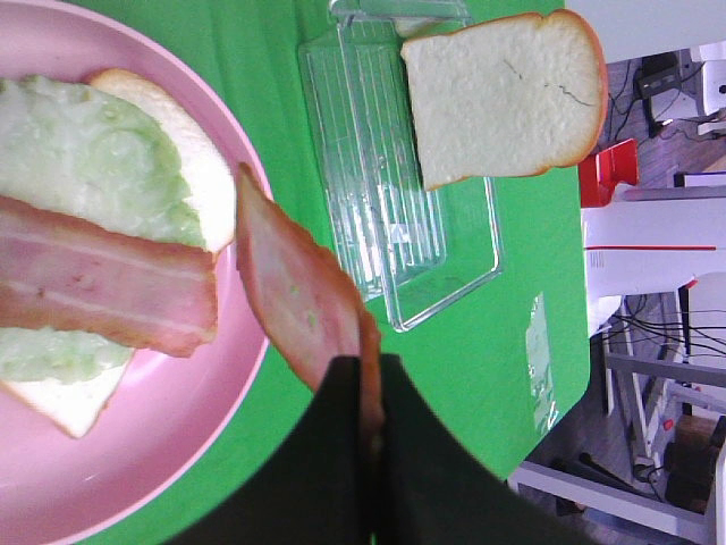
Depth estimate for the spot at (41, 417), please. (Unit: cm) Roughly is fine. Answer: 23 cm
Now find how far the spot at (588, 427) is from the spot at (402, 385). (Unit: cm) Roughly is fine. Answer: 276 cm
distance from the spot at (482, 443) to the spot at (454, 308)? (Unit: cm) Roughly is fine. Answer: 14 cm
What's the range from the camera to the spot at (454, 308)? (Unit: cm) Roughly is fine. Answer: 47 cm
